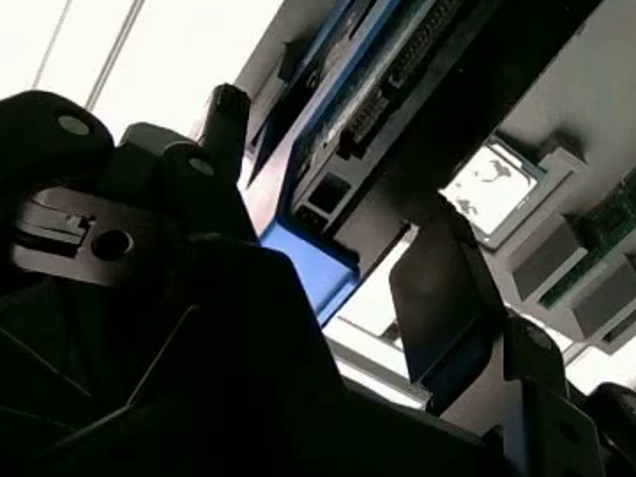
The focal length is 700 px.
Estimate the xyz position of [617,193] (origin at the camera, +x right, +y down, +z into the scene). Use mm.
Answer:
(123, -19, 296)

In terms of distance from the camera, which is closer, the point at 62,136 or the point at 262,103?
the point at 62,136

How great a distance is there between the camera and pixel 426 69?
12.6 cm

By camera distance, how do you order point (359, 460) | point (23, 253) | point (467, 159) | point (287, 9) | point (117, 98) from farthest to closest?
1. point (117, 98)
2. point (287, 9)
3. point (467, 159)
4. point (23, 253)
5. point (359, 460)

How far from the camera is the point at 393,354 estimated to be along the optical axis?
0.365 metres

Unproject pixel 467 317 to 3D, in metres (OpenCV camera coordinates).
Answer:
(0.028, 0.015, 0.135)

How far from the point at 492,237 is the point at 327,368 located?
0.235 m

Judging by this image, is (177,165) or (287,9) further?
(287,9)

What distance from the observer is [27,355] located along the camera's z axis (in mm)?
1439

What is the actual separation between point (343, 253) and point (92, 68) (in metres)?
0.195

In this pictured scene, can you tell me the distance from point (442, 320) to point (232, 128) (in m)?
0.057

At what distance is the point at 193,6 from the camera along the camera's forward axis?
275 millimetres

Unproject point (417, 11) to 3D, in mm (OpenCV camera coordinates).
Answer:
(19, -43, 133)

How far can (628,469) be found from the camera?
115 millimetres

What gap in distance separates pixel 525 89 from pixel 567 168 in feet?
0.564

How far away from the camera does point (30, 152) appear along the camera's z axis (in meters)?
0.092

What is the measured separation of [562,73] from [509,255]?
0.267 feet

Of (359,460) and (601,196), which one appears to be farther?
(601,196)

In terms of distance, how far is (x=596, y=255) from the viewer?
29.2cm

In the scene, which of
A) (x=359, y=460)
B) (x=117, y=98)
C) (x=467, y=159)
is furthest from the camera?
(x=117, y=98)

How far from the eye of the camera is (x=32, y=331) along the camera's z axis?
141.7 cm

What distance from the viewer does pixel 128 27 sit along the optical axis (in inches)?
11.07

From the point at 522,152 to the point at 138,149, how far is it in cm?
21.0
